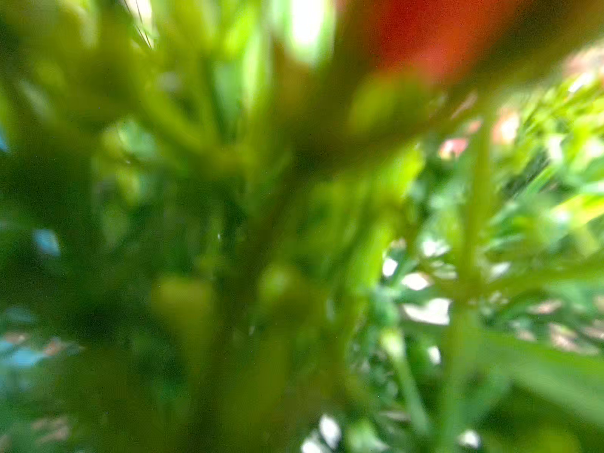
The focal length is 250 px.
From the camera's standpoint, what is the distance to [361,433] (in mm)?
92

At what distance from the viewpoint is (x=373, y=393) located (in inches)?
3.20

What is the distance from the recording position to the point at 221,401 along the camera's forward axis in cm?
8.1

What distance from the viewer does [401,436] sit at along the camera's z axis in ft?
0.21

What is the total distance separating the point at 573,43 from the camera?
5.7cm

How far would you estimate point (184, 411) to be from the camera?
0.08m

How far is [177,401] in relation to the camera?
3.22 inches

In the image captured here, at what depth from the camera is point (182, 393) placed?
0.08 m

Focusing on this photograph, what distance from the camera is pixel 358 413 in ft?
0.32
